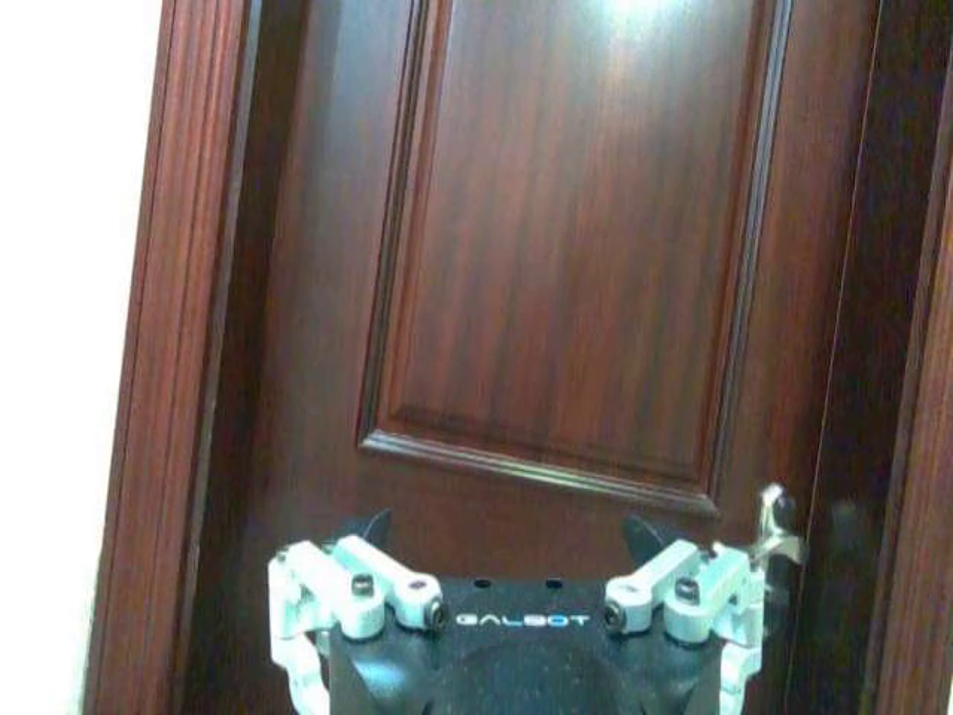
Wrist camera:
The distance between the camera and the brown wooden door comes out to 56.6 centimetres.
